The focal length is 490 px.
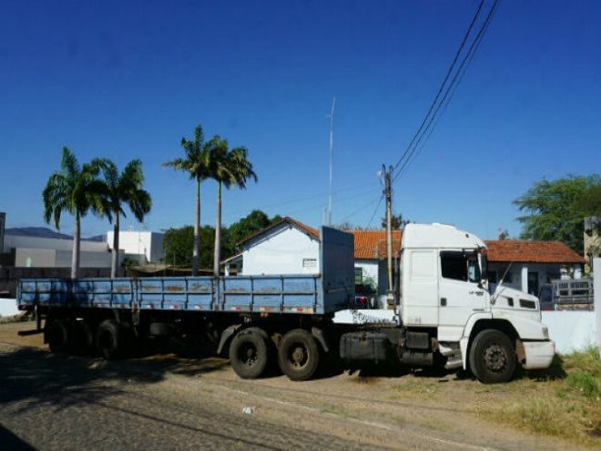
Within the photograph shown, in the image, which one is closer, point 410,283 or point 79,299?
point 410,283

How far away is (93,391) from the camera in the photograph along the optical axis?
9062 millimetres

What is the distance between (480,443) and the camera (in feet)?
21.0

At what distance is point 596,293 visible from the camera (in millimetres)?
11078

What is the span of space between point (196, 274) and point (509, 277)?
65.9ft

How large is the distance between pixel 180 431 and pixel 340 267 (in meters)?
5.62

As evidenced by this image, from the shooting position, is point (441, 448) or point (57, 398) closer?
point (441, 448)

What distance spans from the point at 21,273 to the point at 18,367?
23.3 metres

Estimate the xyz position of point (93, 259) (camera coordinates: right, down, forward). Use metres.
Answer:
(-24.56, 4.01, 57.81)

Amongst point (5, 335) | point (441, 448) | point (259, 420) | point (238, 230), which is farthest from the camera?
point (238, 230)

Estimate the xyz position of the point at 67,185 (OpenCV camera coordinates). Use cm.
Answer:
(-1200, -207, 2502)

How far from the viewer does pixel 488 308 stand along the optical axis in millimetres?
9578

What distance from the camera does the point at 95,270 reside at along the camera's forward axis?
3781cm

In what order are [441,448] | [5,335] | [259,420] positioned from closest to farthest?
[441,448] → [259,420] → [5,335]

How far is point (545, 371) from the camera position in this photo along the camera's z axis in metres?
10.2

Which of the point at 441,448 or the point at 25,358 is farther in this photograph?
the point at 25,358

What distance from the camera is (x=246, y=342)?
10648mm

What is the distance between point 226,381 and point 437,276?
487cm

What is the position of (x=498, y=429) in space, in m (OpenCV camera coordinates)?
(2.84, 2.92, 6.96)

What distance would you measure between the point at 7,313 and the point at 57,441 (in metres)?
22.3

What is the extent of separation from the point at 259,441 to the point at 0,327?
19087 millimetres

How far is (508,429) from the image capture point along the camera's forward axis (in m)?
6.95

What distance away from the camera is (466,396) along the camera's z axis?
28.9 ft
